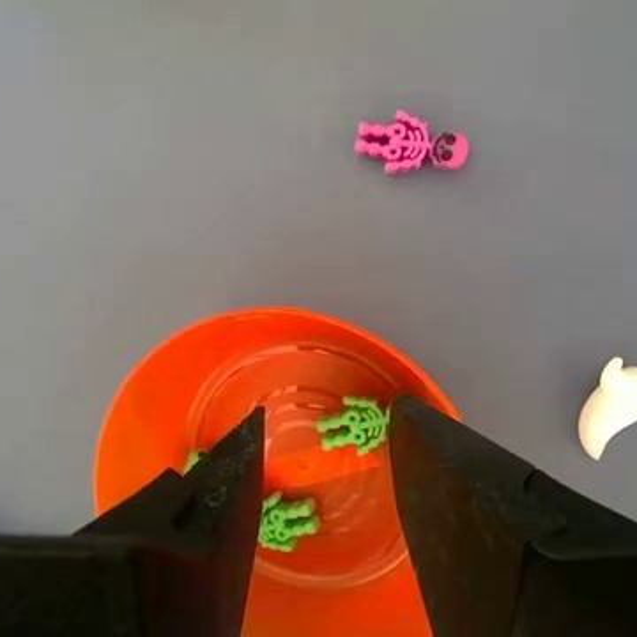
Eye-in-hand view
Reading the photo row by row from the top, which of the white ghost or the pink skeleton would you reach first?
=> the pink skeleton
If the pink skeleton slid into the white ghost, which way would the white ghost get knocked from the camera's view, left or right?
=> right
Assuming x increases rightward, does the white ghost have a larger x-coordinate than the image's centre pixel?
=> yes
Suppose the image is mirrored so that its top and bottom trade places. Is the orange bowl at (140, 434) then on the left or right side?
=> left
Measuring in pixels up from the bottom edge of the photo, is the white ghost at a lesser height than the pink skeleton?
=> yes
